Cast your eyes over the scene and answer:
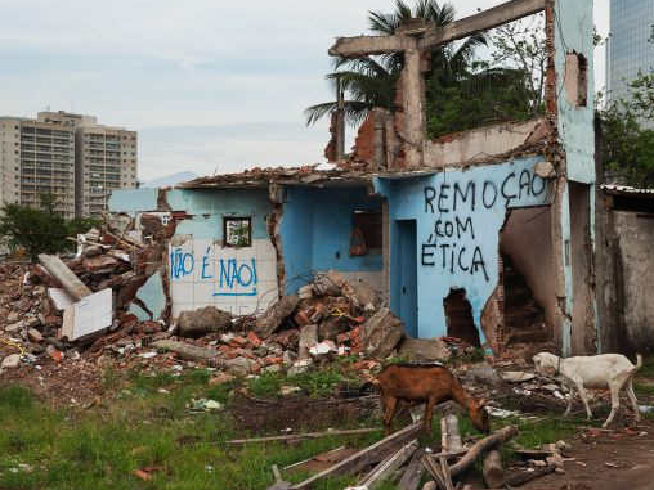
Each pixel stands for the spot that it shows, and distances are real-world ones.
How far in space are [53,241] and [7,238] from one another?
616 cm

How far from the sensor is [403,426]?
7000 millimetres

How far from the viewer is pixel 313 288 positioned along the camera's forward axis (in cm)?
1296

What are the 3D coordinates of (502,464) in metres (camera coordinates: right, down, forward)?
(1.66, 2.09, 5.91)

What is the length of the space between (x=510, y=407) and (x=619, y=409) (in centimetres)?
134

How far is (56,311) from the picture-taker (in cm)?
1309

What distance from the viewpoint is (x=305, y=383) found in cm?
931

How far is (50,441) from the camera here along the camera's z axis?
22.2 ft

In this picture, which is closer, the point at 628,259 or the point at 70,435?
the point at 70,435

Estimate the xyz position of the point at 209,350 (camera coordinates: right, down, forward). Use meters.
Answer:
(-2.23, 2.00, 11.64)

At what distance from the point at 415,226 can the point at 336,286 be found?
2273 millimetres

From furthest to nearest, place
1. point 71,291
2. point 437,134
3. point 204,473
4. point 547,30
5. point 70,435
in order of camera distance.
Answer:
1. point 437,134
2. point 71,291
3. point 547,30
4. point 70,435
5. point 204,473

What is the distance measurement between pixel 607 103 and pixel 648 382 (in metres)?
13.3

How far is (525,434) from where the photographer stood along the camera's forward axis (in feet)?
22.1

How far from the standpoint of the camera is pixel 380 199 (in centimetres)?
1432

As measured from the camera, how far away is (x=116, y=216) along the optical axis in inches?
711

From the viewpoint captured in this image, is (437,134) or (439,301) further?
(437,134)

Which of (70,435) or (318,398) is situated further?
(318,398)

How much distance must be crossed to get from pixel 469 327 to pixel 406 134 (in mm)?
4429

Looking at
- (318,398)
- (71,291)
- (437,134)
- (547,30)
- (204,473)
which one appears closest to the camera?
(204,473)

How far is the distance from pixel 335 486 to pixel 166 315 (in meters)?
9.28

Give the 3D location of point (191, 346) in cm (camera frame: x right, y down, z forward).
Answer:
(-262, 196, 1185)

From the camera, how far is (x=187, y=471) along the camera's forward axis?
578cm
